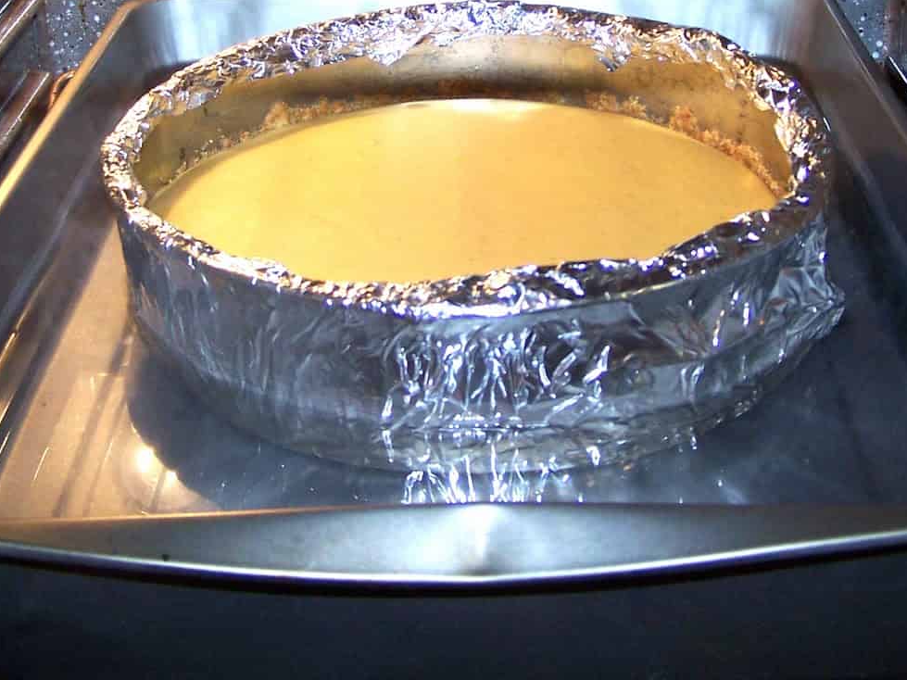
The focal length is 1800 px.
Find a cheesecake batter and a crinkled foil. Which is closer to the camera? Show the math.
Cheesecake batter: pixel (458, 193), depth ~ 70.7 cm
Crinkled foil: pixel (505, 321), depth ~ 56.9 cm
Depths: 56.9 < 70.7
Answer: crinkled foil
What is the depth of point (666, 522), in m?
0.52
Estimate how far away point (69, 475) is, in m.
0.61
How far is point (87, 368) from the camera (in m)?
0.66
